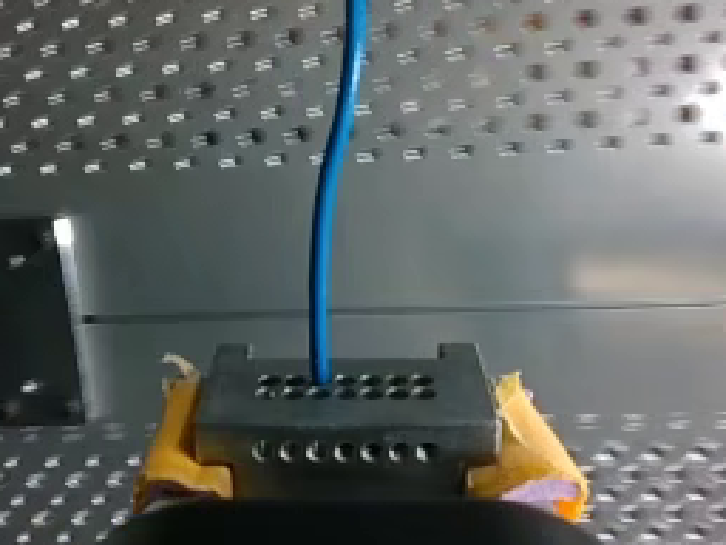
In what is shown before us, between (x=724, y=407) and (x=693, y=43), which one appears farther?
(x=724, y=407)

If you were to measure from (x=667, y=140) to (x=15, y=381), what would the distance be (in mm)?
307

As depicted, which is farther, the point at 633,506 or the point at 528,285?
the point at 633,506

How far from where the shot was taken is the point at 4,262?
0.378 m

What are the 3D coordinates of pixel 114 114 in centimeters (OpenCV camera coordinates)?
(-10.7, -6.8, 36.5)

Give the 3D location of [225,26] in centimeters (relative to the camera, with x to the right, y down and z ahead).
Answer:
(-5.7, -10.2, 35.5)

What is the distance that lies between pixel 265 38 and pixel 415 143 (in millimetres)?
76

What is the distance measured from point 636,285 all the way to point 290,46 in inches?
7.07

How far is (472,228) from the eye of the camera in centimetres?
37.2

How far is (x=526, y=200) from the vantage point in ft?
1.208

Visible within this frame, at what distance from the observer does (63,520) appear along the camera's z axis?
41.1cm

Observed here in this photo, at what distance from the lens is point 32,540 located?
414 millimetres

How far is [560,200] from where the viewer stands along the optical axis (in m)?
0.368

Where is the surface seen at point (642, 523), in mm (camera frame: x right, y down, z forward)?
(129, 116, 400)

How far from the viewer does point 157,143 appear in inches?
14.56

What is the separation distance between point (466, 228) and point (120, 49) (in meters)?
0.165

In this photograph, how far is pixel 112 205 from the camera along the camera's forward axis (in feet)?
1.228

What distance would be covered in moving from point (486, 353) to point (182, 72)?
180mm

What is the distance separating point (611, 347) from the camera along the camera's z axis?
38.1 cm

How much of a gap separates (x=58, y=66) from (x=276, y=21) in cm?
9.5

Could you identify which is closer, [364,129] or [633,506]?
[364,129]
